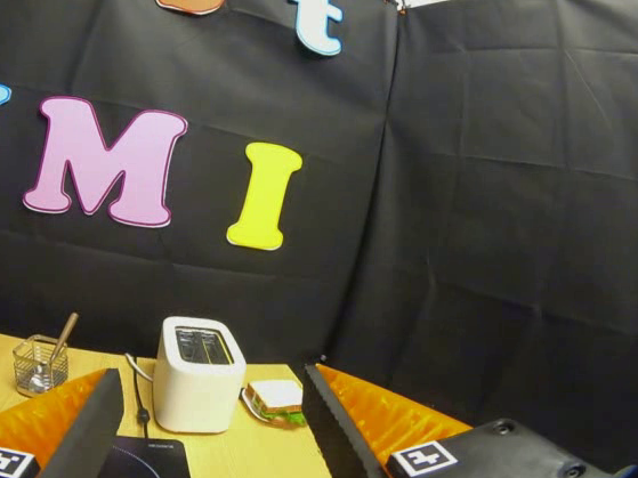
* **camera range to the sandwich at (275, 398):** 60 cm.
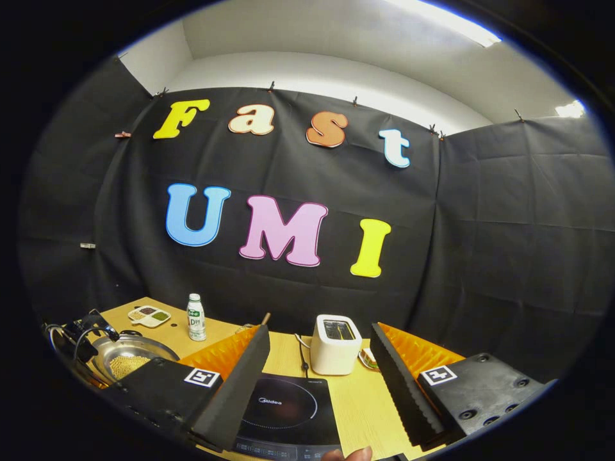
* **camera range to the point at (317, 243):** 93 cm.
